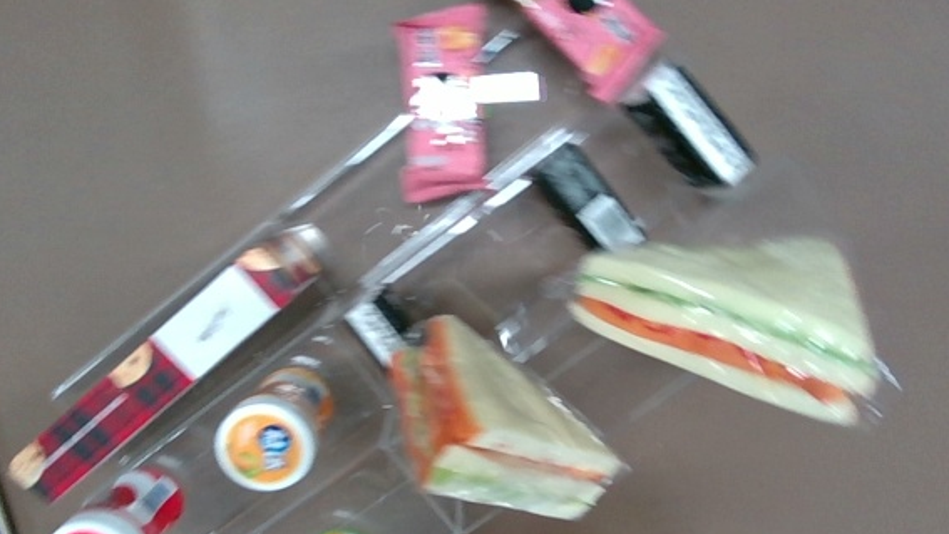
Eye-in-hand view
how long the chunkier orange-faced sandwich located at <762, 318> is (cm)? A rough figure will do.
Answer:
14 centimeters
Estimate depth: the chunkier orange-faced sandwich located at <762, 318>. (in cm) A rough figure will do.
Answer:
30 centimeters
